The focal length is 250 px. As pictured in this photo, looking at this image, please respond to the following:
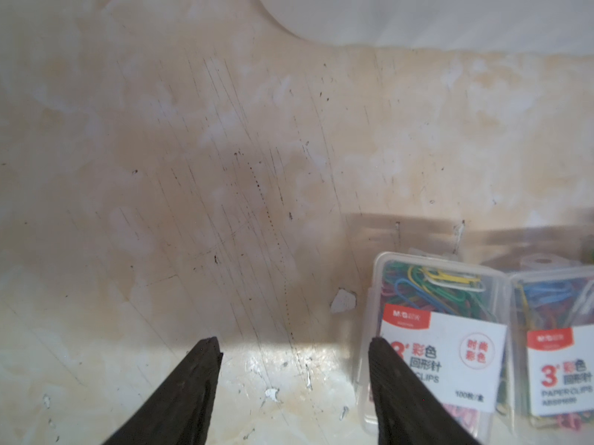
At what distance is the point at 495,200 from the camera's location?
0.122 m

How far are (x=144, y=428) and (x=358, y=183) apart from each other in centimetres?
10.9

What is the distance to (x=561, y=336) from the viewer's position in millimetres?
100

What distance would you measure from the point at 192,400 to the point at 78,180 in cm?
10.3

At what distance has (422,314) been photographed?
0.098 m

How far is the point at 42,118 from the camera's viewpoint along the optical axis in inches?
4.27

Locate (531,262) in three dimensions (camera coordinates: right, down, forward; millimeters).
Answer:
(111, 18, 123)

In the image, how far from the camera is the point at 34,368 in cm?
11.6

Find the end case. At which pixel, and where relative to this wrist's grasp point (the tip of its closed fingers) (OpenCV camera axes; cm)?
(434, 338), offset (5.6, -0.6, 0.2)

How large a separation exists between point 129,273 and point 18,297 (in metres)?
0.054

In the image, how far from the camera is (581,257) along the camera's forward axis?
126 mm

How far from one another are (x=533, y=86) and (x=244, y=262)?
0.157 metres

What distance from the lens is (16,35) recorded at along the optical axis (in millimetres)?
105

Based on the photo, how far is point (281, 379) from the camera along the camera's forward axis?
12.3 centimetres

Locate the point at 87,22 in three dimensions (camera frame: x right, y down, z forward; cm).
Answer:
(-9.6, -8.6, 10.7)
